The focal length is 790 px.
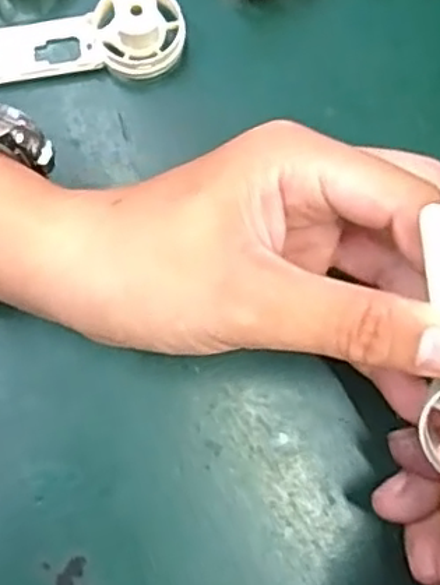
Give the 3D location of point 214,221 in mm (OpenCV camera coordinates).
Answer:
(-2, -22, 237)

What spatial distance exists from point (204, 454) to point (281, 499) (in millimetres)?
32

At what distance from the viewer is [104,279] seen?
24.0 centimetres

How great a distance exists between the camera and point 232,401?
317 millimetres

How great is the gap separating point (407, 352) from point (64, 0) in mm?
225

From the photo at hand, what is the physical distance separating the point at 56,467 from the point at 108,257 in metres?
0.107

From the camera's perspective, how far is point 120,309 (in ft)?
0.791

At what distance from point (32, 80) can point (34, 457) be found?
0.510ft

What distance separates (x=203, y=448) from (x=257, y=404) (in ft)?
0.088

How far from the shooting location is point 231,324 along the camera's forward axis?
0.753 feet

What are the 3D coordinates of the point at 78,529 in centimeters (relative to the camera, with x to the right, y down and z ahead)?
(-5.3, 8.6, 30.5)

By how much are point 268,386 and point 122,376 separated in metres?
0.057

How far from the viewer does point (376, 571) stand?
30.9 centimetres

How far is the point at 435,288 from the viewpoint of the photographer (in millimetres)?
235

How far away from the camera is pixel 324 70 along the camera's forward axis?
346 mm

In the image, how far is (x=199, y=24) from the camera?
34.5cm

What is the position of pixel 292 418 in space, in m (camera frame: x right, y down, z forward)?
(0.027, 0.047, 0.317)

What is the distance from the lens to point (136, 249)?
0.236 meters
